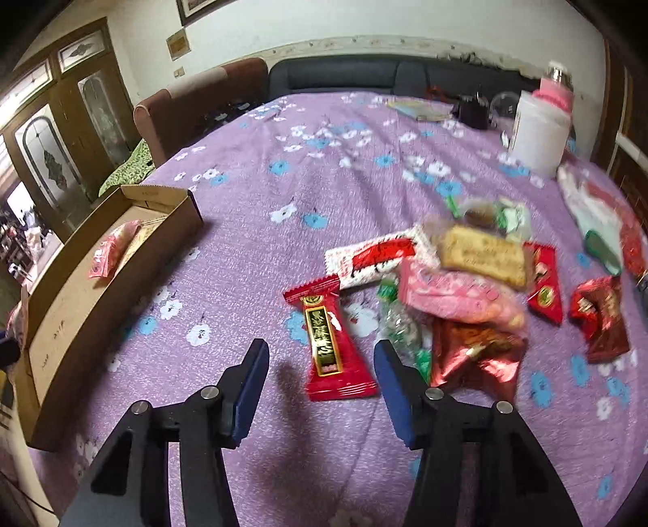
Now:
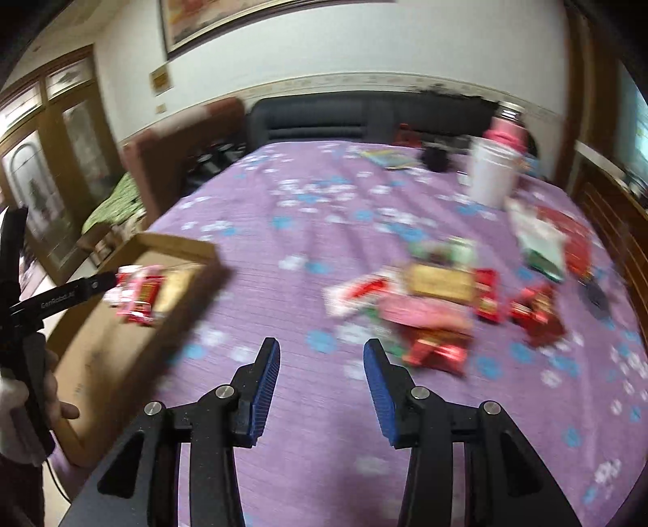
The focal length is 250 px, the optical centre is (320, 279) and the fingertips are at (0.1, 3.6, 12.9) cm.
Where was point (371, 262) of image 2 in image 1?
[389, 216]
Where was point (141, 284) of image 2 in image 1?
[115, 242]
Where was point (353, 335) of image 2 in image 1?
[355, 322]
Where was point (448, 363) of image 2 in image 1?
[494, 385]
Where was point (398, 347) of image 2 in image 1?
[422, 351]
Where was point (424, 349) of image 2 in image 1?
[460, 359]
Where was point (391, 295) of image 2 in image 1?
[415, 265]
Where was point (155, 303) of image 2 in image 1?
[120, 262]
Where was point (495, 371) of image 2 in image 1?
[547, 395]
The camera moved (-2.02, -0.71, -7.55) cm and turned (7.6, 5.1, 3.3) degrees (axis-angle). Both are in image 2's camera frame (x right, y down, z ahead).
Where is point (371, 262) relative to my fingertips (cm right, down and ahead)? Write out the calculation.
In image 1: (389, 216)
Lens distortion: too large to triangulate
Depth ≈ 27.3 cm
Right of the camera = (x - centre x) * depth / focal length = (371 - 320) * 27.3 / 250 = 5.6 cm
Down from the camera = (y - centre y) * depth / focal length = (262 - 279) * 27.3 / 250 = -1.9 cm
Offset = (right, down, depth) - fingertips = (5.6, -1.9, 27.3) - (0.1, 3.6, 12.9) = (5.5, -5.5, 14.4) cm
Is that point where the fingertips would close? no
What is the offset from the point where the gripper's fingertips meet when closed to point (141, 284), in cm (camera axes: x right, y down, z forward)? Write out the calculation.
In image 1: (115, 242)
Lens distortion: too large to triangulate
Depth ≈ 26.2 cm
Right of the camera ≈ -23.1 cm
Down from the camera ≈ 0.6 cm
Offset = (right, down, depth) - fingertips = (-23.1, 0.6, 26.2) - (0.1, 3.6, 12.9) = (-23.2, -3.0, 13.3) cm
Is that point where the fingertips would close? no
